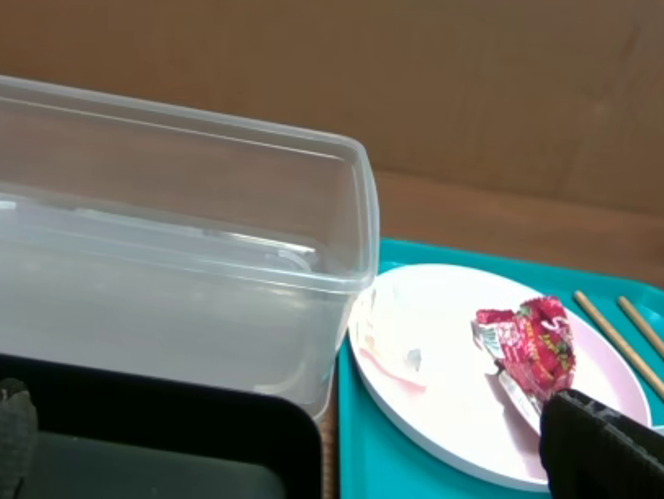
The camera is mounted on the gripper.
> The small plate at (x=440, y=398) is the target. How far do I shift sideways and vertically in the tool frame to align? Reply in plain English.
The alignment correction needed for the small plate at (x=440, y=398) in gripper coordinates is 90 mm to the right and 163 mm down.
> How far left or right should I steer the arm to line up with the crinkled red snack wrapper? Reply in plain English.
The side-to-side move that centers the gripper on the crinkled red snack wrapper is 150 mm to the right.
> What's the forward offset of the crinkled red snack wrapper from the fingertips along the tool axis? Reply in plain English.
Along the tool axis, the crinkled red snack wrapper sits beyond the tool tip by 204 mm.
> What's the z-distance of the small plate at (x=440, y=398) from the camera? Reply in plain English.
In camera coordinates, the small plate at (x=440, y=398) has a depth of 319 mm.
